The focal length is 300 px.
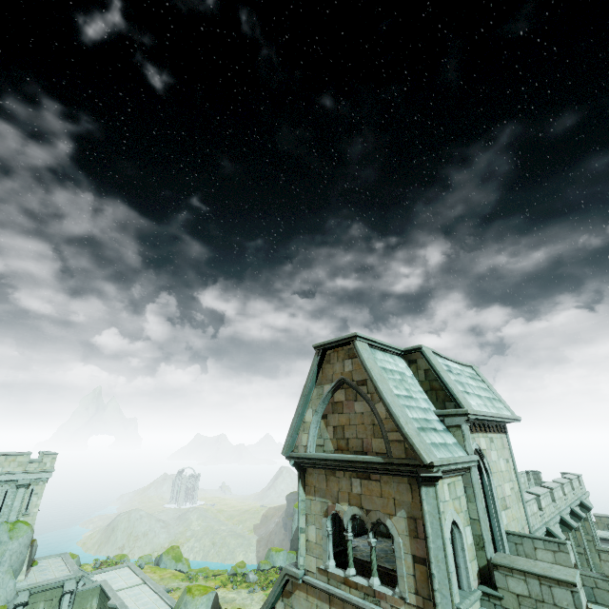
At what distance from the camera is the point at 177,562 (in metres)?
47.6

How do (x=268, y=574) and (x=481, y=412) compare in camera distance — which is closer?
(x=481, y=412)

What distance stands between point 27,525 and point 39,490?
9.38 feet

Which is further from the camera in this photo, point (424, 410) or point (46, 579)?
point (46, 579)

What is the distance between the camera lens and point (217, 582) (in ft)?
139

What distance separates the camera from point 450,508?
9836mm

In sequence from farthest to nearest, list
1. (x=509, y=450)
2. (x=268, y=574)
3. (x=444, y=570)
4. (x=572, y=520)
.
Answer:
(x=268, y=574) > (x=572, y=520) > (x=509, y=450) > (x=444, y=570)

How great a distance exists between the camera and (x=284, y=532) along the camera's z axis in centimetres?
7244

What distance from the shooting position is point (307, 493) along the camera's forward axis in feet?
41.1

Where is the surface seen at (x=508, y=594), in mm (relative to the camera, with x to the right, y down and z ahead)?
(6033, 8564, 9000)

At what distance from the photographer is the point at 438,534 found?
345 inches

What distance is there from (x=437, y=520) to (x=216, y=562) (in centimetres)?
8244

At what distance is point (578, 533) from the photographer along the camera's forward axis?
1866cm

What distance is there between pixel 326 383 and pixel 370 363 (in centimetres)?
248

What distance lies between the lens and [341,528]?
527 inches

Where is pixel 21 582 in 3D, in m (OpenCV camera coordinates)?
(-25.65, 25.22, 27.59)

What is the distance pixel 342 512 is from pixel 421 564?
3054mm

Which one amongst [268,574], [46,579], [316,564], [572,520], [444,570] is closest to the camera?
[444,570]

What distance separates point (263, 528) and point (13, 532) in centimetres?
6545

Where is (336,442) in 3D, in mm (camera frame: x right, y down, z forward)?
(1270, 5517, 12133)

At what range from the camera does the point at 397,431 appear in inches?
398

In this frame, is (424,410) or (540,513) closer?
(424,410)

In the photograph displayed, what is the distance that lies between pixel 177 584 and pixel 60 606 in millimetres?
17556
